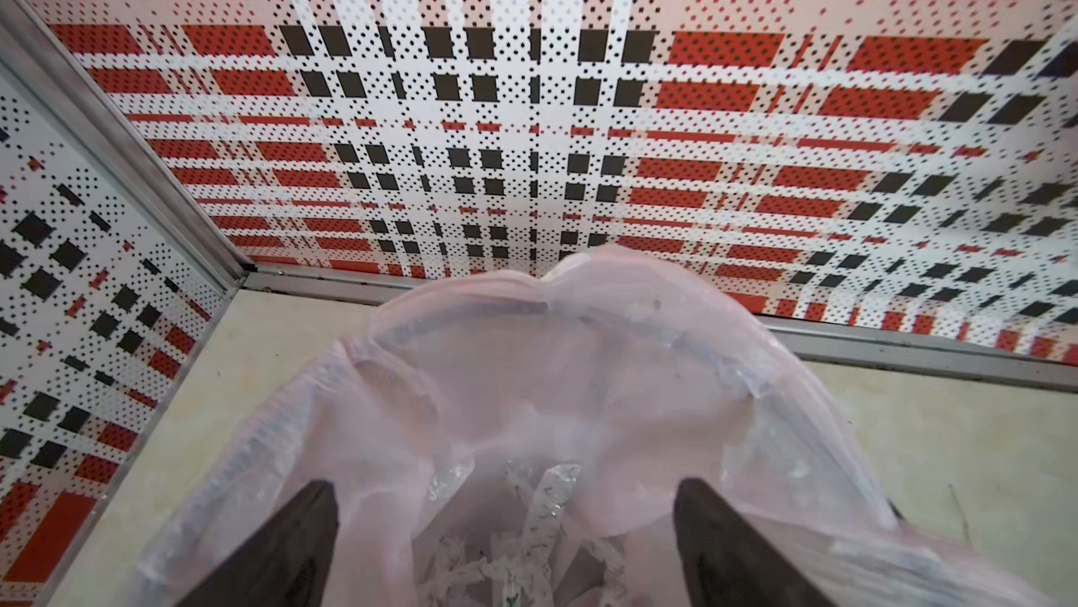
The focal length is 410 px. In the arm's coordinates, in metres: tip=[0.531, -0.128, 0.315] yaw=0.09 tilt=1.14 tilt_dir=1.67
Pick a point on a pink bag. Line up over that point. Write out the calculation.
Pink bag: at (542, 365)
Where the gripper would land: (510, 580)
Error right in the picture: about 0.017 m
Error up in the picture: about 0.063 m
Picture right, in the arm's axes = (cos(yaw), sin(yaw)) = (cos(0.09), sin(0.09)) = (0.996, 0.090)
Picture up, in the arm's axes = (-sin(yaw), cos(yaw)) = (-0.090, 0.996)
Move = error right * picture right + error up * picture up = 0.017 * (0.996, 0.090) + 0.063 * (-0.090, 0.996) = (0.011, 0.064) m
Goal = tip + move = (0.531, -0.128) + (0.011, 0.064) = (0.542, -0.064) m
Distance to move = sqrt(0.011^2 + 0.064^2) = 0.065 m
Lined up to begin with (within 0.02 m)? 0.065 >= 0.02, so no
